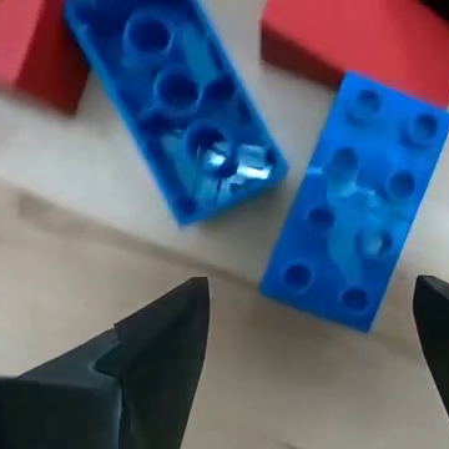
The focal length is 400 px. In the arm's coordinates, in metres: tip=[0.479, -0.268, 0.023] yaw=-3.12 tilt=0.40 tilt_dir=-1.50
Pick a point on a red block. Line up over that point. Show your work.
Red block: at (384, 39)
Spot straight below the gripper: (311, 294)
Offset right in the image ≈ 0.021 m
Offset up in the image ≈ 0.071 m
Image right, in the arm's axes = (cos(yaw), sin(yaw)) = (cos(-3.12), sin(-3.12)) = (-1.000, -0.022)
Image up, in the arm's axes = (-sin(yaw), cos(yaw)) = (0.022, -1.000)
Move = offset right · image right + offset up · image up = 0.021 · (-1.000, -0.022) + 0.071 · (0.022, -1.000) = (-0.019, -0.071) m
Target = tip + move = (0.479, -0.268) + (-0.019, -0.071) = (0.460, -0.339) m
Distance to move = √((-0.019)² + (-0.071)²) = 0.073 m
Lined up to begin with (within 0.02 m)? 0.073 ≥ 0.02, so no
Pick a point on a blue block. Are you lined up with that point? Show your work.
Blue block: at (354, 210)
Spot straight below the gripper: (311, 294)
Offset right in the image ≈ 0.010 m
Offset up in the image ≈ 0.023 m
Image right, in the arm's axes = (cos(yaw), sin(yaw)) = (cos(-3.12), sin(-3.12)) = (-1.000, -0.022)
Image up, in the arm's axes = (-sin(yaw), cos(yaw)) = (0.022, -1.000)
Move = offset right · image right + offset up · image up = 0.010 · (-1.000, -0.022) + 0.023 · (0.022, -1.000) = (-0.009, -0.023) m
Target = tip + move = (0.479, -0.268) + (-0.009, -0.023) = (0.470, -0.291) m
Distance to move = √((-0.009)² + (-0.023)²) = 0.025 m
Lined up (within 0.02 m)? 0.025 ≥ 0.02, so no
